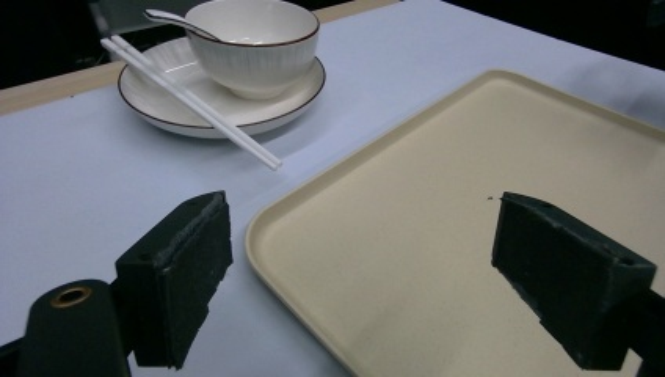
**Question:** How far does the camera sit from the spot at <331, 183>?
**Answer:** 261 mm

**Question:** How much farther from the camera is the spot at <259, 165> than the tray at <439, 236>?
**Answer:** 42 mm

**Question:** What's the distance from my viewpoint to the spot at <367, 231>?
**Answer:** 234 mm

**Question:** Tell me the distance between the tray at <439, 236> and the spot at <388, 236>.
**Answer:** 37 mm

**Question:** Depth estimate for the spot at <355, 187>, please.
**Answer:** 263 mm

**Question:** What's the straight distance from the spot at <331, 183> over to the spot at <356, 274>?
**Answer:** 78 mm

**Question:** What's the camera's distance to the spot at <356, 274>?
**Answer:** 210 mm

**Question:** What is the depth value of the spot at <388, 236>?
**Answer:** 233 mm

